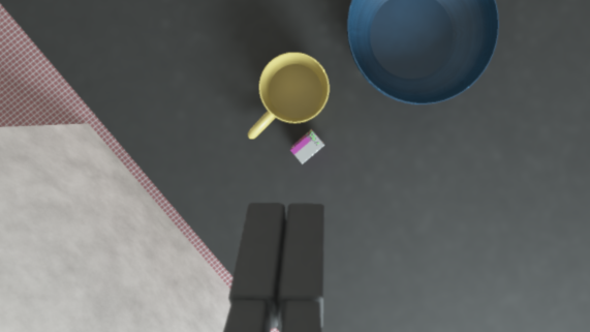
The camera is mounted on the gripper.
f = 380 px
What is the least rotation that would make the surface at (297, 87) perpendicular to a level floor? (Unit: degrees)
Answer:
approximately 90°
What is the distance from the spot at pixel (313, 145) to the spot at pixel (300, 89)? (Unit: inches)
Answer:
approximately 3.6 inches
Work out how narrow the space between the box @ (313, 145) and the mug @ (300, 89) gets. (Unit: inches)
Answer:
approximately 0.5 inches
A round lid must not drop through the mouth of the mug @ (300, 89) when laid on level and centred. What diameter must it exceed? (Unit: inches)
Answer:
approximately 3.0 inches
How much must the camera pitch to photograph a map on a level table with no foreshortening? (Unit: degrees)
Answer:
approximately 8°
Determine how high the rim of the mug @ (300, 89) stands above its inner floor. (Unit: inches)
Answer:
approximately 2.4 inches
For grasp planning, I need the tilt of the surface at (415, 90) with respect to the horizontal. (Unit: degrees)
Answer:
approximately 41°
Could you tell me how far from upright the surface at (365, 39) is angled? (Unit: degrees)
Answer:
approximately 57°
